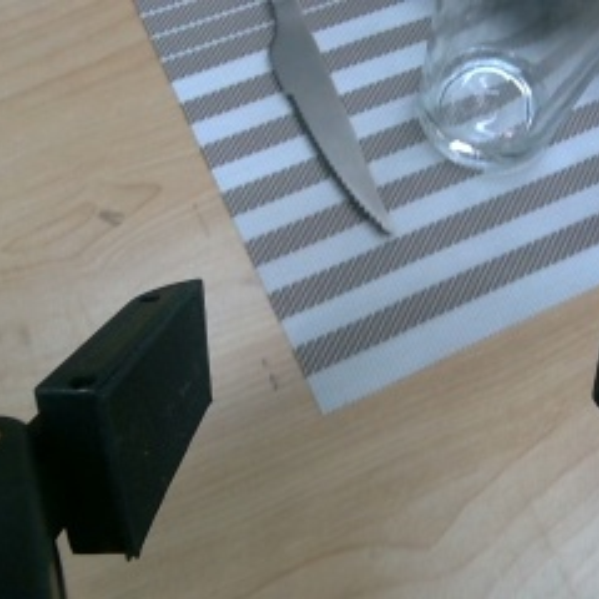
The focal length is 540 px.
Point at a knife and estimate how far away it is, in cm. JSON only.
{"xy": [325, 118], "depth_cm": 21.9}
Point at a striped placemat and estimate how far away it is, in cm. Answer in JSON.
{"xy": [575, 213], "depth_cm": 21.5}
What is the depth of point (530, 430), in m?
0.191
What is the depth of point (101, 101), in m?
0.222
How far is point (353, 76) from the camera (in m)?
0.229
